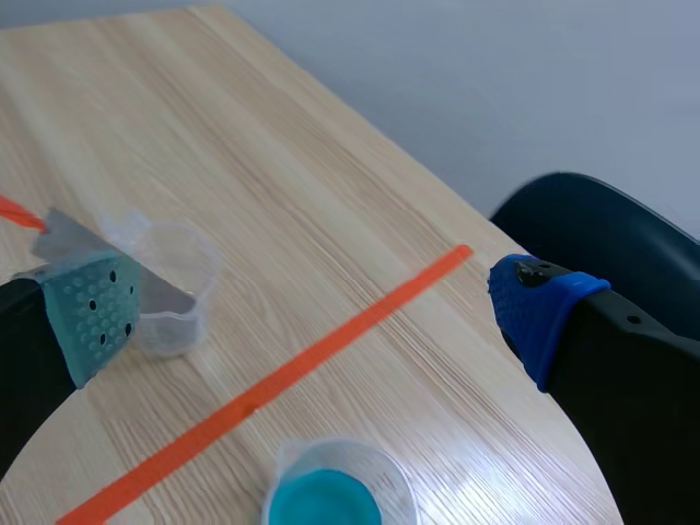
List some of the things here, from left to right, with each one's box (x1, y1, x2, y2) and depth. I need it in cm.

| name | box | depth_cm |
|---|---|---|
| orange tape strip | [57, 245, 472, 525] | 30.5 |
| clear plastic cup | [100, 210, 220, 358] | 38.4 |
| clear plastic cup | [261, 439, 418, 525] | 30.6 |
| teal round lid | [269, 469, 382, 525] | 30.5 |
| dark blue chair | [492, 173, 700, 340] | 54.0 |

